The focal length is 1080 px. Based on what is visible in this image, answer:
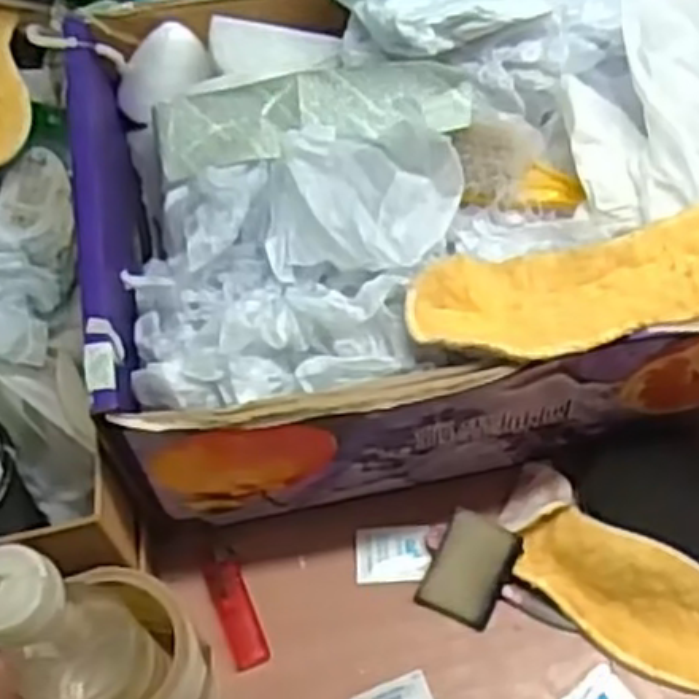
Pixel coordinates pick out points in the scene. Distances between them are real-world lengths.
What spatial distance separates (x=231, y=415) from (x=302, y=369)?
0.155 ft

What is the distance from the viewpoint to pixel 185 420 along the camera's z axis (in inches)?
21.53

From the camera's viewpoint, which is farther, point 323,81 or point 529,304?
point 323,81

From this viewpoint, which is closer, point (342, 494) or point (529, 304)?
point (529, 304)

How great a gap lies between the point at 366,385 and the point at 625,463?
0.183 metres

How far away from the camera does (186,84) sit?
2.377 ft

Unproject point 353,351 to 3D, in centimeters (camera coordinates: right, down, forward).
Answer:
(0.3, 0.2, 56.5)

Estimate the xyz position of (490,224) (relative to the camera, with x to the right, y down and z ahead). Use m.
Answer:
(0.081, -0.071, 0.619)

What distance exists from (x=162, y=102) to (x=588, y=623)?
417mm

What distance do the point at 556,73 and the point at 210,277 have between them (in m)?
0.231

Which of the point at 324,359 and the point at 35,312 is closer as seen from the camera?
the point at 324,359

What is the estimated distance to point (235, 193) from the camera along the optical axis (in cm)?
61.7

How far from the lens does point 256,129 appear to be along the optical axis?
0.654 m

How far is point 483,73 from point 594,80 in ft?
0.224

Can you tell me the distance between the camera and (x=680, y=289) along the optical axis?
56.0 centimetres

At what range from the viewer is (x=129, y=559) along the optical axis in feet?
1.986

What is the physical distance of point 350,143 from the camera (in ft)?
2.000

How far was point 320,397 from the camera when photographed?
54.7 cm

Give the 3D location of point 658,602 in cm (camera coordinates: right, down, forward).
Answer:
(17.7, 14.6, 60.2)

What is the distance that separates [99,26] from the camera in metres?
0.714

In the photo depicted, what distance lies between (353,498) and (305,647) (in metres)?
0.092

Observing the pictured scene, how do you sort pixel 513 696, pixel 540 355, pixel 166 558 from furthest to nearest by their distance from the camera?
pixel 166 558
pixel 513 696
pixel 540 355

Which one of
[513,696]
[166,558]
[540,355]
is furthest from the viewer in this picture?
[166,558]
